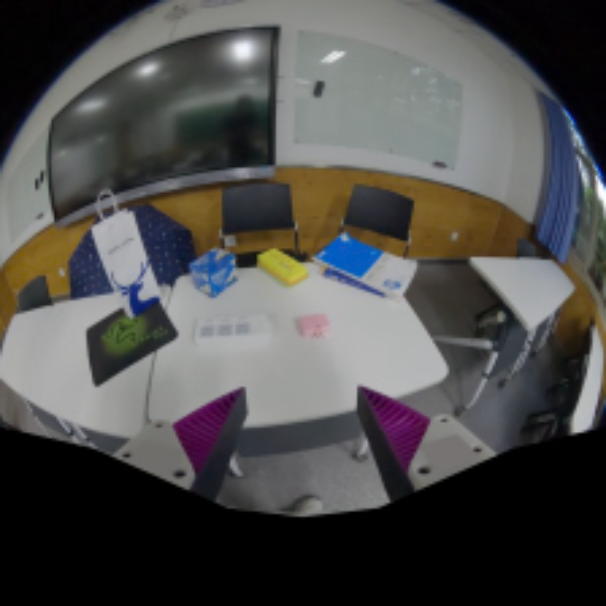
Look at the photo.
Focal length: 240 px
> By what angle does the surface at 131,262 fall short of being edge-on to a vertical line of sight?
4°.
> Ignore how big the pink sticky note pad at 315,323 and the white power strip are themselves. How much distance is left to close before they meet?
69 mm.
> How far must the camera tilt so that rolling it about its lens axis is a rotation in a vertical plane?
43°.
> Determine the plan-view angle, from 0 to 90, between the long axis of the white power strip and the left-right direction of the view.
8°.
